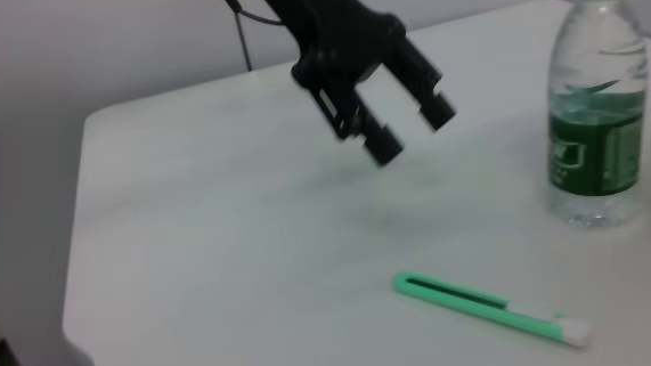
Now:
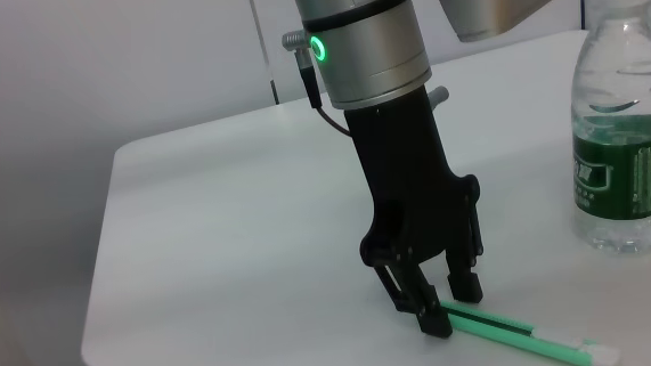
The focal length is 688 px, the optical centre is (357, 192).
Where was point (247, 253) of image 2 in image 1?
[225, 225]
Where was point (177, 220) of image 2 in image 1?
[152, 191]
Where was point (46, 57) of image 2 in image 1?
[13, 21]
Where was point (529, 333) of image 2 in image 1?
[503, 307]
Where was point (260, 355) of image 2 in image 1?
[240, 327]
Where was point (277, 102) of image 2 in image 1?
[250, 68]
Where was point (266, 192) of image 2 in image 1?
[242, 163]
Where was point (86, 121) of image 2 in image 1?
[54, 87]
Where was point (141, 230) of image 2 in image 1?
[116, 201]
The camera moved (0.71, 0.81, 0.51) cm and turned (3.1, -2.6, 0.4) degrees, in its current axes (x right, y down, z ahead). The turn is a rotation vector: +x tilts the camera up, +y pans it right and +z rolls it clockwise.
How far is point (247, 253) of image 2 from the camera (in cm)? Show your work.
Same point in image 1: (225, 225)
Lens distortion: small
Without the rotation = (225, 225) rotated by (-3.1, 2.6, -0.4) degrees = (257, 263)
Disparity in x = 257 - 247 = 10 px
Pixels from centre = 257 - 357 = -100 px
Depth = (focal length * move right - pixels from centre * move ahead) / disparity = (688 * 0.71 - (-100) * 0.51) / 10 = (488.48 - (-51)) / 10 = 539.48 / 10 = 53.9 cm
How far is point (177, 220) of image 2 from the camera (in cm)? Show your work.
Same point in image 1: (152, 191)
Lens distortion: small
Without the rotation = (152, 191) rotated by (-3.1, 2.6, -0.4) degrees = (185, 229)
Disparity in y = 229 - 220 = 9 px, too small to triangulate
Estimated depth ≈ 61.6 cm
